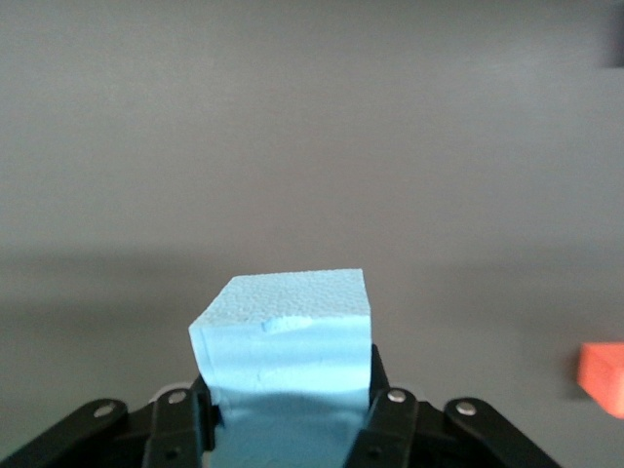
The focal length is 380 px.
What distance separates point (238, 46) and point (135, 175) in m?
0.199

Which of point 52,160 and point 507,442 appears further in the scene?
point 52,160

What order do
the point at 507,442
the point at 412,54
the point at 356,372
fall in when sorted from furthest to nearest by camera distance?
the point at 412,54 > the point at 356,372 > the point at 507,442

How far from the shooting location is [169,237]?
0.479m

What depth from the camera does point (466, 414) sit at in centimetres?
10.5

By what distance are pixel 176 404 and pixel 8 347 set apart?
0.574 meters

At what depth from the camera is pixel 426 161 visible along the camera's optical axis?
446mm

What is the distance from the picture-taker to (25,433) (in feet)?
1.818

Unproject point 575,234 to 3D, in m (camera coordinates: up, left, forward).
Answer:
(0.001, -0.320, 0.458)

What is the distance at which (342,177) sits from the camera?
45.4 centimetres

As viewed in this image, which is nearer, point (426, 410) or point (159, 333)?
point (426, 410)

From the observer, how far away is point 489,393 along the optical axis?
509 mm

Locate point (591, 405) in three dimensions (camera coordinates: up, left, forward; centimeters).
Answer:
(-23.0, -37.5, 50.7)

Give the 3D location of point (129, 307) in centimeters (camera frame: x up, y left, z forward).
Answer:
(-9.7, 24.8, 50.2)

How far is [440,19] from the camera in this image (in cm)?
41.2

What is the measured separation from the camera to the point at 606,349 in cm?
47.5

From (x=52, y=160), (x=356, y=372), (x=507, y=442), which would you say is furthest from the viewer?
(x=52, y=160)

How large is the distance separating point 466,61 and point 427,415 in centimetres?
42.0

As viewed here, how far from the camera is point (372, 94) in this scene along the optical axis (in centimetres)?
43.2

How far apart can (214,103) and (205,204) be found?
4.73 inches

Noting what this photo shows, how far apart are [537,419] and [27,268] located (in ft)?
2.363

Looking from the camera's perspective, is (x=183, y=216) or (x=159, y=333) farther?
(x=159, y=333)

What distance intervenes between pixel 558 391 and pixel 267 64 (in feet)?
1.846
